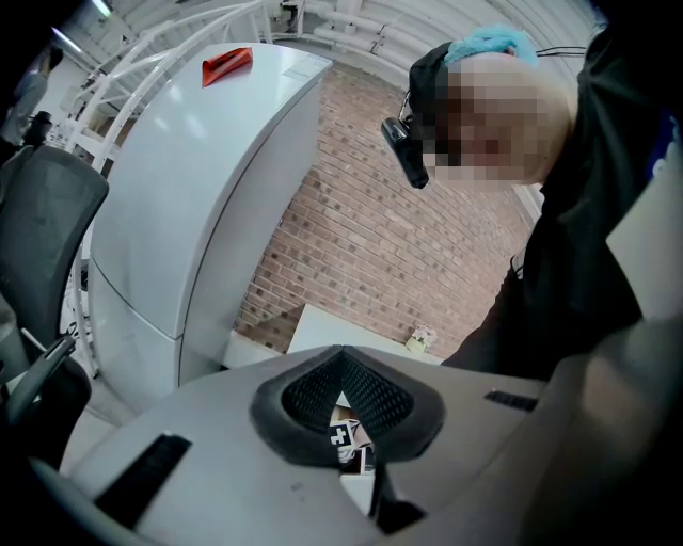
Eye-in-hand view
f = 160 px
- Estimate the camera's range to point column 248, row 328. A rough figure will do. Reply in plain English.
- Estimated at 36 inches.
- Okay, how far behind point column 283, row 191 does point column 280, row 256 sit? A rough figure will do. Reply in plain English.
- Something like 10 inches.
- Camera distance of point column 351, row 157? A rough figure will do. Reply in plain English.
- 35 inches or so.
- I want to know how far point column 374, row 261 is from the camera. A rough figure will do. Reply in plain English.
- That's 38 inches.
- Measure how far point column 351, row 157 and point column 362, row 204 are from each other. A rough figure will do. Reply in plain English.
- Just about 12 inches.
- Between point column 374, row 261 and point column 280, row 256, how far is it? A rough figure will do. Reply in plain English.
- Around 22 inches.
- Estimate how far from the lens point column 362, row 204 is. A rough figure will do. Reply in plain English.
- Depth: 36 inches.
